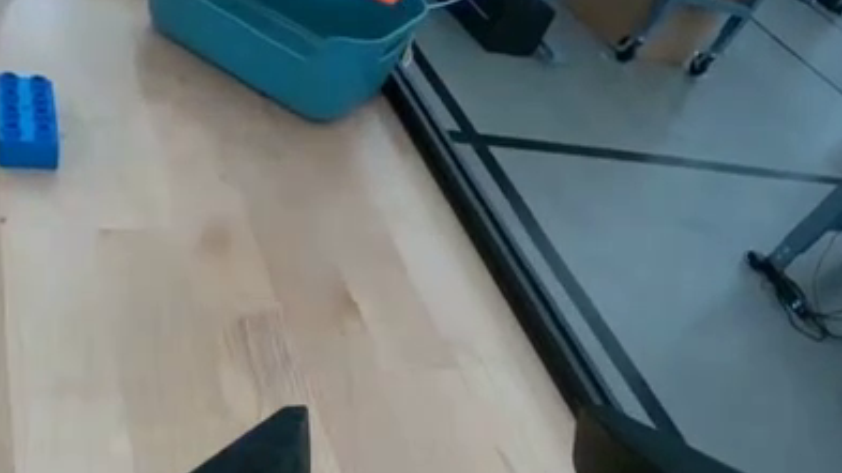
In which vertical direction, as seen in the image, should the gripper move to get farther from the blue block located at (22, 95)?
=> Down
Which way along the left-right axis of the frame is the blue block located at (22, 95) from the hand?
=> Left
Does moving the gripper forward 100 mm result in the fingertips passing the blue block located at (22, 95)?
=> No
